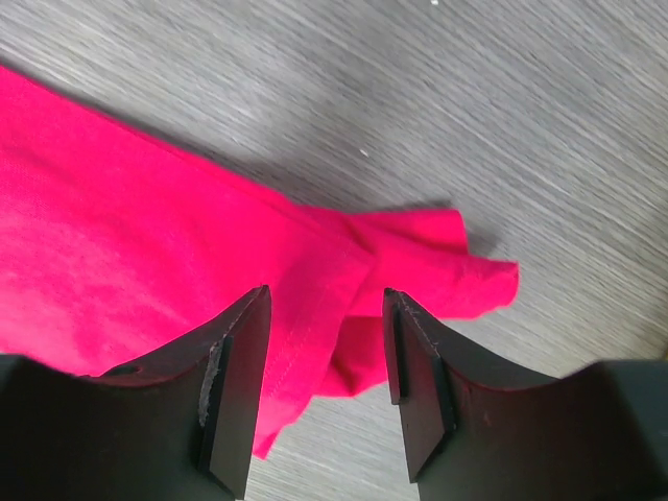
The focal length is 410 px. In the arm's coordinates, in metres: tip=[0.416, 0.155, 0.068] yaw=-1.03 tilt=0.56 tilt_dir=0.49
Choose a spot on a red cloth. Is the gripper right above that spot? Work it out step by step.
Red cloth: at (133, 239)
Spot straight below the gripper: (327, 276)
Gap right in the picture ≈ -0.079 m
Gap up in the picture ≈ 0.016 m
Picture right, in the arm's axes = (cos(yaw), sin(yaw)) = (cos(-1.03), sin(-1.03)) = (0.515, -0.857)
Picture up, in the arm's axes = (-sin(yaw), cos(yaw)) = (0.857, 0.515)
Move = gap right × picture right + gap up × picture up = -0.079 × (0.515, -0.857) + 0.016 × (0.857, 0.515) = (-0.027, 0.076) m
Target = tip + move = (0.416, 0.155) + (-0.027, 0.076) = (0.389, 0.231) m
Length of the move = √((-0.027)² + 0.076²) = 0.081 m
Lined up (within 0.02 m)? 0.081 ≥ 0.02, so no
